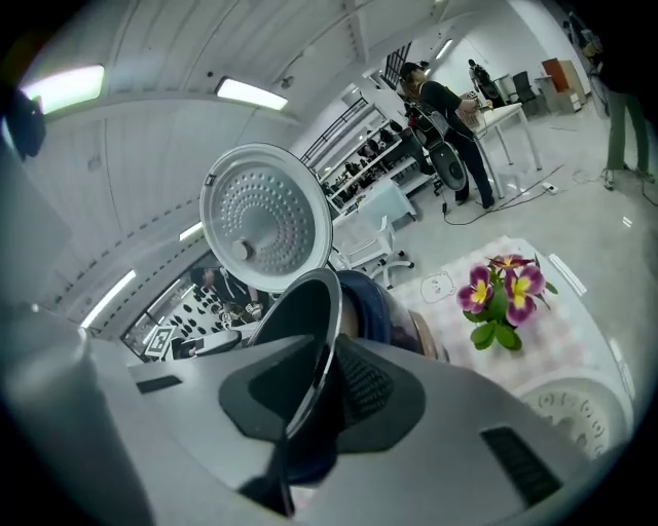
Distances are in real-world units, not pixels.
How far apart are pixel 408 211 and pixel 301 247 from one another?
84.58 inches

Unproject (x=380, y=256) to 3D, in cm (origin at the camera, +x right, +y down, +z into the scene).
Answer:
(47.4, -4.0, 136.4)

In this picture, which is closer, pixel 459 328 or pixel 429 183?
pixel 459 328

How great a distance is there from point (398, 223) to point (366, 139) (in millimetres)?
1655

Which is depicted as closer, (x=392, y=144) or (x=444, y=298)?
(x=444, y=298)

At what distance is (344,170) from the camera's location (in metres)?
3.108

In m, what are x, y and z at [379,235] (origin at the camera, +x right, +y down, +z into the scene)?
(0.438, -0.214, 1.281)

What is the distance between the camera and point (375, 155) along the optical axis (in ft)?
8.221

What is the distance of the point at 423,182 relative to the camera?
238.9cm

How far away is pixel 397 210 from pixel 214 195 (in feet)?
7.165

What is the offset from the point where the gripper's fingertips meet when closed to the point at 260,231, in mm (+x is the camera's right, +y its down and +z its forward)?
(-116, -106, 160)

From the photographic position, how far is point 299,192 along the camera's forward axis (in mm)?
219

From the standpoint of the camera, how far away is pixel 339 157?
295.6 centimetres

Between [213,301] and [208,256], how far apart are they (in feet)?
4.392

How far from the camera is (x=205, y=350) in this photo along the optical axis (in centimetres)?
18.4

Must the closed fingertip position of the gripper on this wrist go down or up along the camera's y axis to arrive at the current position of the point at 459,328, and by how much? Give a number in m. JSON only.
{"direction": "down", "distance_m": 0.069}

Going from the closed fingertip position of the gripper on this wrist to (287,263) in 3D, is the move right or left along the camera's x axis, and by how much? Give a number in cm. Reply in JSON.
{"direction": "left", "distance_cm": 7.1}

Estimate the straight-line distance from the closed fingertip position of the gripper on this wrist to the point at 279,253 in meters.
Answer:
0.205

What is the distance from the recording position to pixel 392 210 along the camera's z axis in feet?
6.577

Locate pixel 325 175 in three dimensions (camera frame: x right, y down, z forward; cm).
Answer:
(-6.8, -181.2, 303.8)

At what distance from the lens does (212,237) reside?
0.923 feet

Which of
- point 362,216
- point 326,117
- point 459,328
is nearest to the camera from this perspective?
point 459,328

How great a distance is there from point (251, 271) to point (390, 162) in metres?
3.344

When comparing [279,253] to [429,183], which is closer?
[279,253]

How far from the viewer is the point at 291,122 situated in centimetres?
247.4

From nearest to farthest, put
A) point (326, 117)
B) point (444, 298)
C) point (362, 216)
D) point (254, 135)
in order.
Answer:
point (444, 298)
point (362, 216)
point (254, 135)
point (326, 117)

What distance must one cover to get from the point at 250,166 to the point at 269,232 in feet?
0.375
